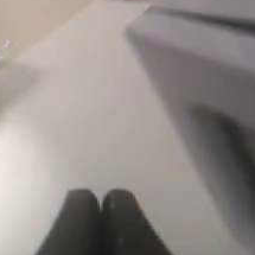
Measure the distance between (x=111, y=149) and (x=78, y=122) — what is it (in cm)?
10.7

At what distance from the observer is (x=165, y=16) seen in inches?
16.16

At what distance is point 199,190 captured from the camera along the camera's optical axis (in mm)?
634

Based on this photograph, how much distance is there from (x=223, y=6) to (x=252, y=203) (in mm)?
178

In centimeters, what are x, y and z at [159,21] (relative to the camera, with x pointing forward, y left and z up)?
(41.0, -2.3, 7.4)

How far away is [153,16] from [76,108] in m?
0.468

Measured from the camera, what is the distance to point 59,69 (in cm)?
101.4

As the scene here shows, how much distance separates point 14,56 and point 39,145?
363 mm

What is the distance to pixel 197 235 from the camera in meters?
0.583

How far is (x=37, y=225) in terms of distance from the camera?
0.684m

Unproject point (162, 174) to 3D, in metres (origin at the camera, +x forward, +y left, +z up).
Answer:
(0.678, -0.039, -0.054)

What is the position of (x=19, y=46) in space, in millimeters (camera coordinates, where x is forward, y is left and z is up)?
(1168, 219, 164)

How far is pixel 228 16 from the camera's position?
37.3cm

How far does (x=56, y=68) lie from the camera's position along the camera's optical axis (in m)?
1.020

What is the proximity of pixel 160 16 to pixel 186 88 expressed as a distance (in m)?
0.055

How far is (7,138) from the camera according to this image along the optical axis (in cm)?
88.1

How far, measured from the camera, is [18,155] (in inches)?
32.61

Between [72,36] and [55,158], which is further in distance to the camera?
[72,36]
